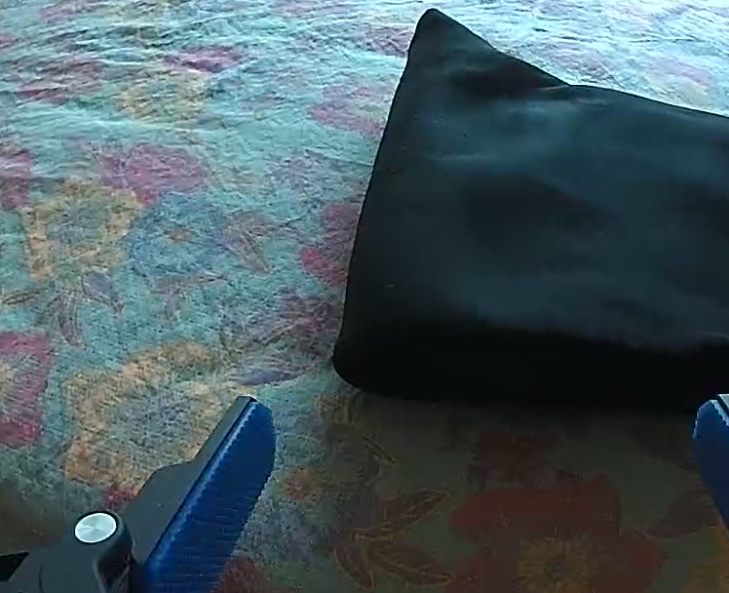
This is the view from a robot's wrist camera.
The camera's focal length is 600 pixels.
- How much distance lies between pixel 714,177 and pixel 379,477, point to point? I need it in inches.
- 8.7 inches.
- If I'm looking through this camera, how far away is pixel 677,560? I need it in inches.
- 7.2 inches.
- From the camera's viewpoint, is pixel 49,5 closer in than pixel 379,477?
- No.
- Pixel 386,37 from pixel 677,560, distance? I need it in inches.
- 16.9 inches.
